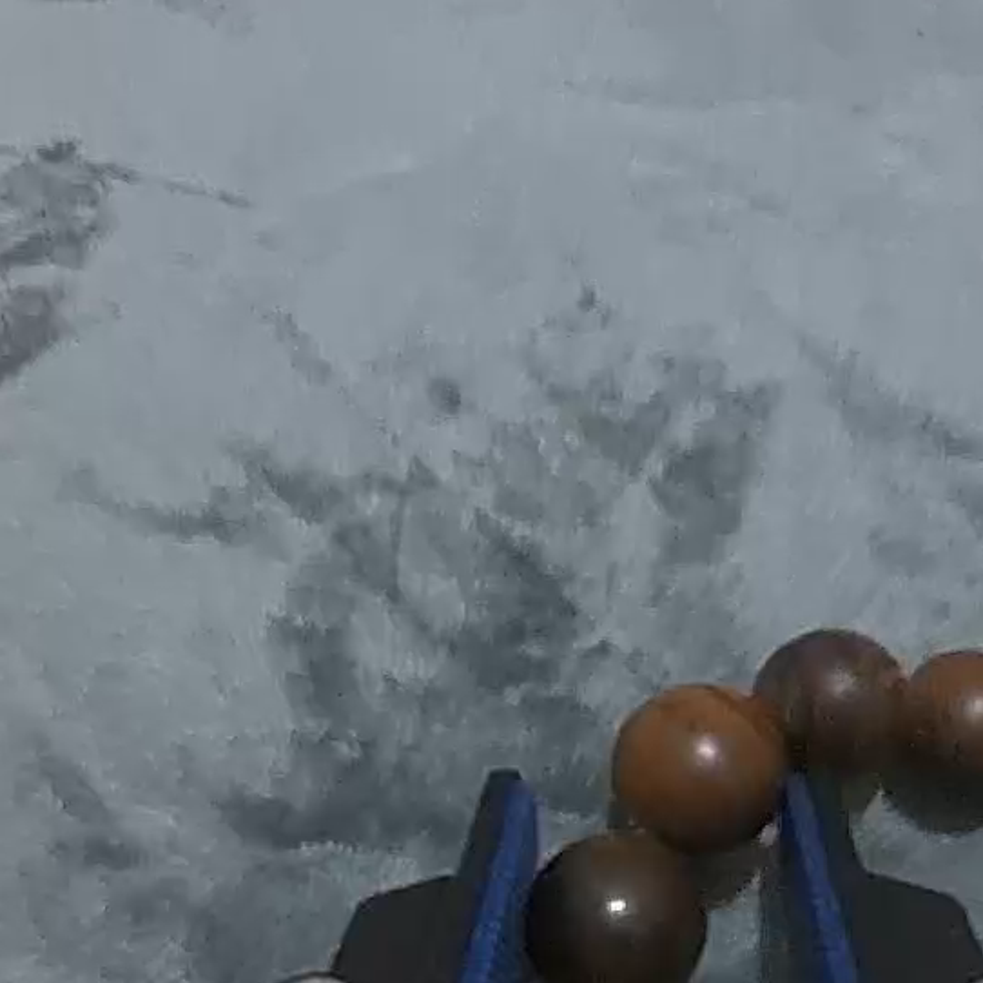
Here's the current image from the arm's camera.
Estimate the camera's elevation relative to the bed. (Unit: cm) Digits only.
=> 12.7
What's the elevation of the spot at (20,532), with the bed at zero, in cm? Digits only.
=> 0.0
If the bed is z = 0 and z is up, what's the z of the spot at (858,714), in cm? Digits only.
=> 1.6
